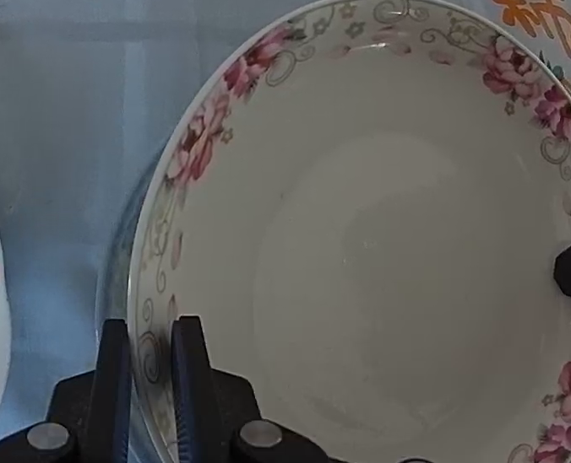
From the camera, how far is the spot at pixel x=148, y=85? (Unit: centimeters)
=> About 20.7 cm.
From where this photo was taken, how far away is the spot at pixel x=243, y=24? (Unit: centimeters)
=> About 23.2 cm.
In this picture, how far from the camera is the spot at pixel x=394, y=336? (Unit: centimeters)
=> About 16.6 cm.
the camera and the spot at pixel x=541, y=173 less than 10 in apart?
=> Yes.
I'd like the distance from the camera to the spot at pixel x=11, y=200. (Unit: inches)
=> About 6.9 in.
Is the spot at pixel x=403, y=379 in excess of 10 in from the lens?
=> No.
